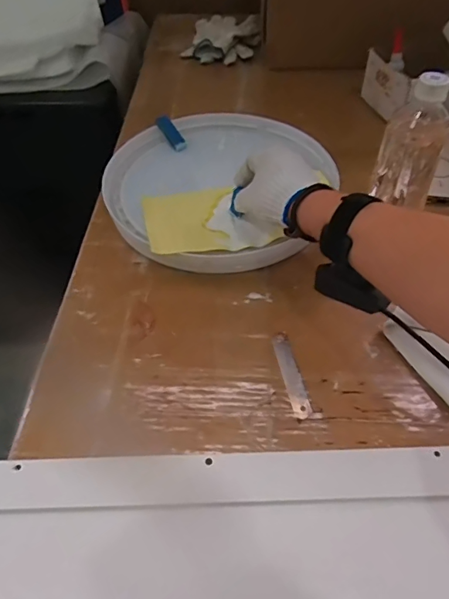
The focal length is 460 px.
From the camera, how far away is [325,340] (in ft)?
1.587

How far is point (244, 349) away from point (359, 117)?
0.524m

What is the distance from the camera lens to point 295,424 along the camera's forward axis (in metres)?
0.419

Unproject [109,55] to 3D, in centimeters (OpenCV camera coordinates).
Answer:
(-21.6, -46.0, 87.2)

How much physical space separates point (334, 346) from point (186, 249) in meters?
0.193

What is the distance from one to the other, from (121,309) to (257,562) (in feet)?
0.935

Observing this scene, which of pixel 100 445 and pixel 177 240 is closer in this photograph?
pixel 100 445

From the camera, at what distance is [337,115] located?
0.796m

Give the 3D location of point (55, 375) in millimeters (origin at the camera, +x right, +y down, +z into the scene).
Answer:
(-169, 76, 462)

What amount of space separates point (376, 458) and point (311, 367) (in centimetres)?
10.9

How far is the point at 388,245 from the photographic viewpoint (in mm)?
348

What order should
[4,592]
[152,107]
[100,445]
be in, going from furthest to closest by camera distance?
[152,107] → [100,445] → [4,592]

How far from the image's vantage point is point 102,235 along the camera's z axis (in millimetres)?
589

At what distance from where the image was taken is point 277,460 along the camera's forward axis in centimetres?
38.0

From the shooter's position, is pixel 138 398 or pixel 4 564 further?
pixel 138 398

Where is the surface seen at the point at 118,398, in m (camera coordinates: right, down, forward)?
(-0.102, 0.095, 0.444)

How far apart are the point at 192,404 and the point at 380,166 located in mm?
345

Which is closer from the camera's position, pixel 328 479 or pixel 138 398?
pixel 328 479

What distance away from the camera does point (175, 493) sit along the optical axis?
0.370 metres

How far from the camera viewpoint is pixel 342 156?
0.731 meters

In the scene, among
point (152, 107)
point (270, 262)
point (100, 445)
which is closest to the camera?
point (100, 445)

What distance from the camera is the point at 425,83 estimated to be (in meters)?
0.463

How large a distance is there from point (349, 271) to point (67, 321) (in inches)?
11.89
